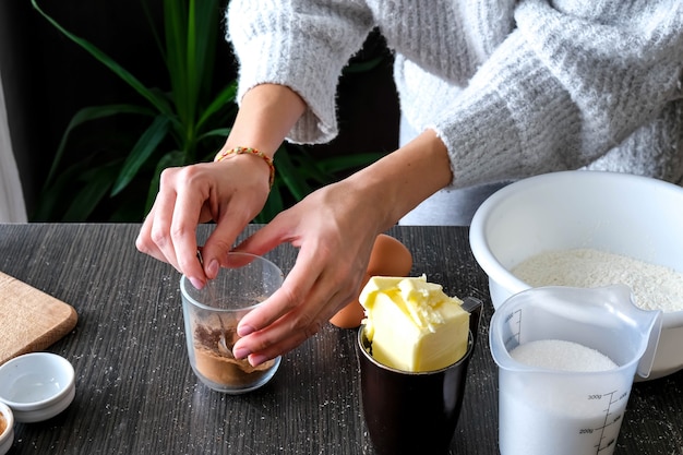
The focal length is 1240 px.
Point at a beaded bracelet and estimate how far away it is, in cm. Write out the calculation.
Position in the image: (252, 153)
Opposite edges: (218, 152), (274, 167)
Size in the image = √((274 - 218)² + (167 - 152)²) = 58 px
Physical size ≈ 4.7 cm
Depth = focal length × physical size / size in the image = 1240 × 4.7 / 58 = 100.5 cm
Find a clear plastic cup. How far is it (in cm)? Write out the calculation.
Position in the image: (224, 320)
Opposite edges: (217, 391), (239, 253)
Size in the image = √((239 - 217)² + (391 - 253)²) = 140 px
Physical size ≈ 10.6 cm
Depth = focal length × physical size / size in the image = 1240 × 10.6 / 140 = 93.9 cm
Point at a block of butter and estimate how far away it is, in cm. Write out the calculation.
Position in the image: (414, 323)
Opposite edges: (360, 292), (464, 352)
Size in the image = √((464 - 360)² + (352 - 292)²) = 120 px
Physical size ≈ 8.1 cm
Depth = focal length × physical size / size in the image = 1240 × 8.1 / 120 = 83.7 cm
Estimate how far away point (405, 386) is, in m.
0.846
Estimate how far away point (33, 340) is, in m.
0.980
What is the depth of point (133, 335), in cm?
101.1
